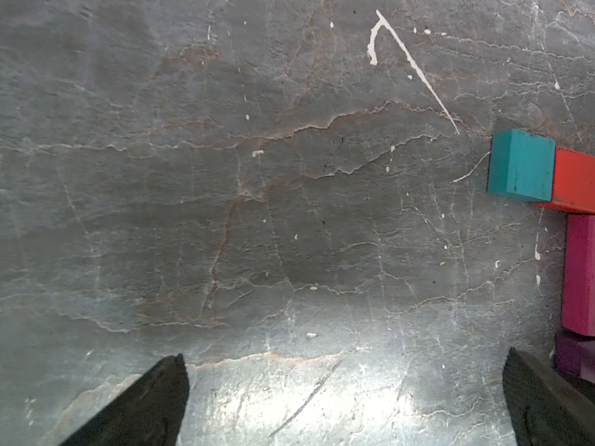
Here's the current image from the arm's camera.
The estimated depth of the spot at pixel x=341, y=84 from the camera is fifteen centimetres.
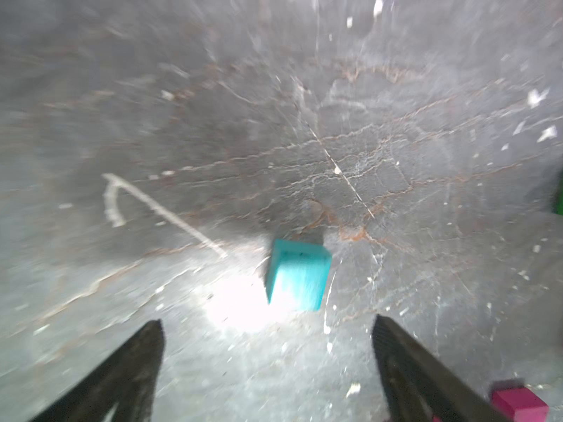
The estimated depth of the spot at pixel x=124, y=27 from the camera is ten centimetres.
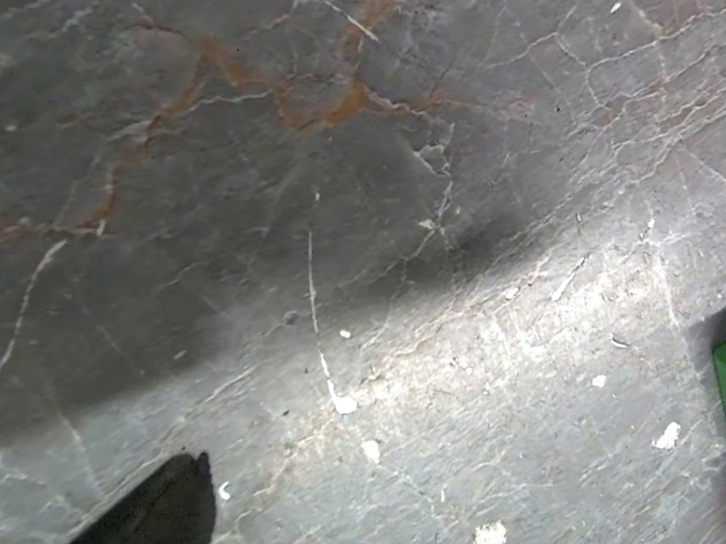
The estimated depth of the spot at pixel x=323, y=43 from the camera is eleven centimetres.
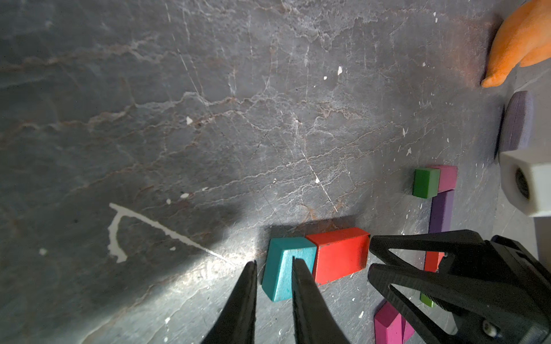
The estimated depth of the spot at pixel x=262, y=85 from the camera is eleven centimetres.
